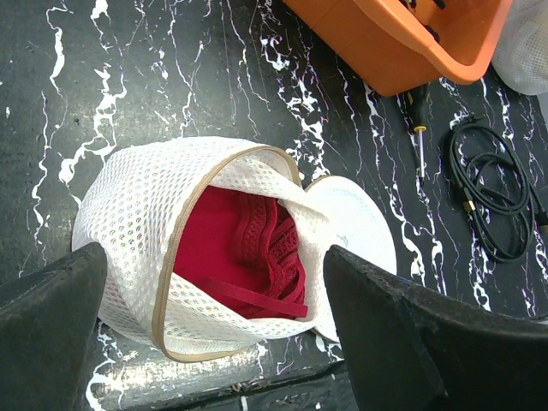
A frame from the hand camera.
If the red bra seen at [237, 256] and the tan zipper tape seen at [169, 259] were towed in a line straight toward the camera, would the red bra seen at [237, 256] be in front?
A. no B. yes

A.

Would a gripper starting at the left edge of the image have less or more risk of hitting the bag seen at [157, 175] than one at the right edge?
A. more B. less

A.

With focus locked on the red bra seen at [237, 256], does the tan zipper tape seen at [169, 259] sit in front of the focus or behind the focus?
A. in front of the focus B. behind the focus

A.

